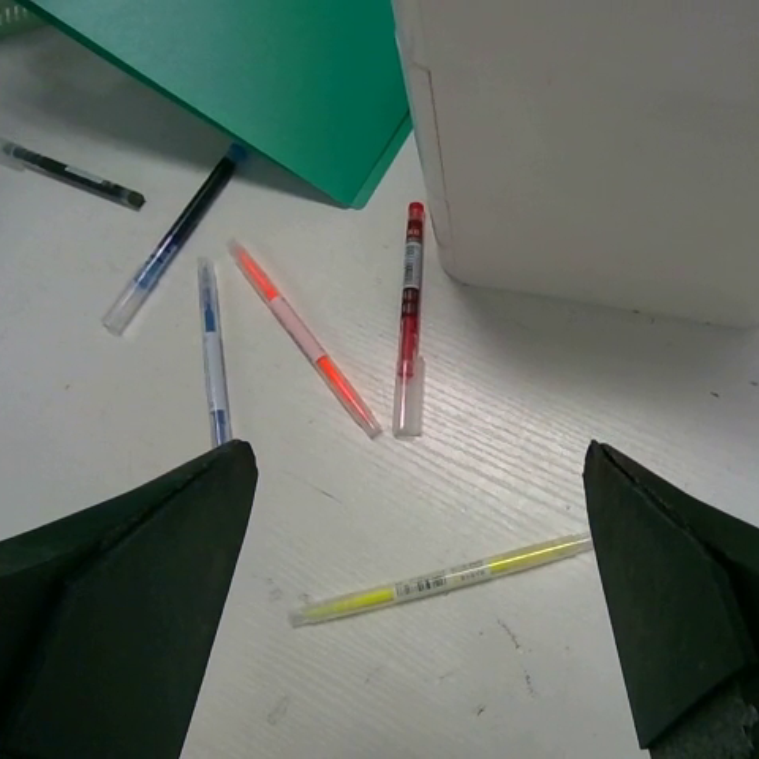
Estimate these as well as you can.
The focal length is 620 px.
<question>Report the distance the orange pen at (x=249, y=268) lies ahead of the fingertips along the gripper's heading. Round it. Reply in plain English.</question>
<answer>I'd say 0.21m.</answer>
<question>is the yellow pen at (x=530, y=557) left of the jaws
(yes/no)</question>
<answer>no</answer>
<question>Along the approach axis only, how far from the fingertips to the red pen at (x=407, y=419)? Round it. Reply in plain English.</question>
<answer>It's 0.11m.</answer>
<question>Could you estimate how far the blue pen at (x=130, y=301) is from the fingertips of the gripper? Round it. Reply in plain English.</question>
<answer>0.30m away.</answer>
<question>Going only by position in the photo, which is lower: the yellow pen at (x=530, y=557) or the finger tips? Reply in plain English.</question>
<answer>The yellow pen at (x=530, y=557) is lower in the photo.</answer>
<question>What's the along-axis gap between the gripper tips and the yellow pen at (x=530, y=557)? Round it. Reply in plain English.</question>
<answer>Estimated 0.05m.</answer>
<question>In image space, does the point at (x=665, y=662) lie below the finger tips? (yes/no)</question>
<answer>Yes.</answer>
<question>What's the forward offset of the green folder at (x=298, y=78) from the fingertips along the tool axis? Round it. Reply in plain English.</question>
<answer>0.30m forward.</answer>
